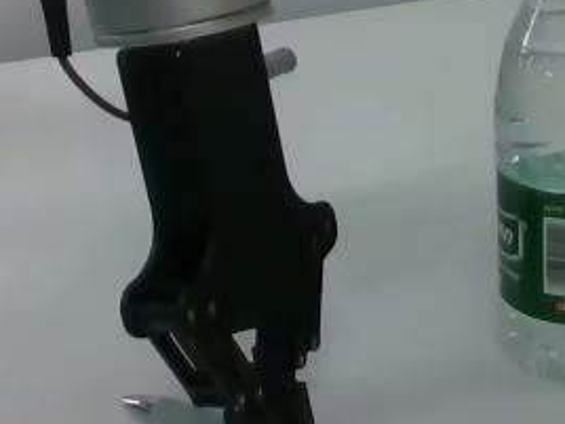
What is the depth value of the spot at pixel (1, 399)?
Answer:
51 cm from the camera.
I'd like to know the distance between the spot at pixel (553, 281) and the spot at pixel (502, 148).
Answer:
Around 5 cm.
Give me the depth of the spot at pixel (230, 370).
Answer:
Estimated at 41 cm.
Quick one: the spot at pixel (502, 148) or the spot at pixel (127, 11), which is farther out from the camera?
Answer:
I'd go with the spot at pixel (502, 148).
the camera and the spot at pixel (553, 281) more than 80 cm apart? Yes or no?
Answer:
no
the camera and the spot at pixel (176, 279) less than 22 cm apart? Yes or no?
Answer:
no
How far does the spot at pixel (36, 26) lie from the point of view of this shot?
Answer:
Depth: 91 cm.
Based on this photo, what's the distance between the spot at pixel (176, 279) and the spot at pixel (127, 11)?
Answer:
It's about 8 cm.
